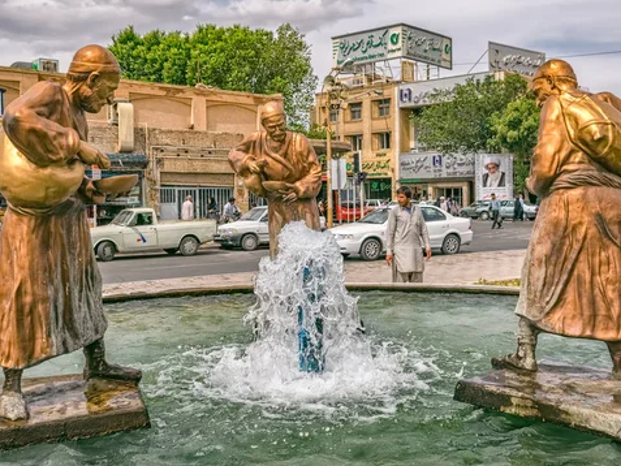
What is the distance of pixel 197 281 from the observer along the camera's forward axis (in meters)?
11.9

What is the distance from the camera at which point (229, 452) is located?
351cm

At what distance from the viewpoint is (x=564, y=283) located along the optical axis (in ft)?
12.7

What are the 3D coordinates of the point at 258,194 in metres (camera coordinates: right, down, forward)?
(-0.45, -0.33, 6.09)

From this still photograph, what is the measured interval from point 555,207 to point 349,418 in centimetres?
166

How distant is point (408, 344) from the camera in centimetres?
595

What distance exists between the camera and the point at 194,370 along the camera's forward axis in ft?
17.1

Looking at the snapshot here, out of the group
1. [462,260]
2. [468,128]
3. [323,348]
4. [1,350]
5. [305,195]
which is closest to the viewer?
[1,350]

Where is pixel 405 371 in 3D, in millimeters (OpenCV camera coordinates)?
(679, 990, 5039)

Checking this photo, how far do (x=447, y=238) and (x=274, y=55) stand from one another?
71.7ft

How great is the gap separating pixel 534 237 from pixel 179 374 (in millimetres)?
2658

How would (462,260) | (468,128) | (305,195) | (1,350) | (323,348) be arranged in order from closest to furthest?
(1,350)
(323,348)
(305,195)
(462,260)
(468,128)

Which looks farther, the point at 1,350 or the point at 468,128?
the point at 468,128

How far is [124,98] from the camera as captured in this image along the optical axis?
2825cm

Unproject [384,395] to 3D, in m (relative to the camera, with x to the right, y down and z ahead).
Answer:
(0.47, 1.02, 4.44)

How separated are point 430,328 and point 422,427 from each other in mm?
2814

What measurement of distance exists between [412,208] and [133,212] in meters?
12.5

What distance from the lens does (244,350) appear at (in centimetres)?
583

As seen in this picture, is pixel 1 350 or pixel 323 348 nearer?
pixel 1 350

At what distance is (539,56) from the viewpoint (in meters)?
55.0

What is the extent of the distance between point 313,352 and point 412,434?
133cm

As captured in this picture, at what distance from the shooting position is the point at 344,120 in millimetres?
54990

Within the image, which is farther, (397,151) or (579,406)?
(397,151)
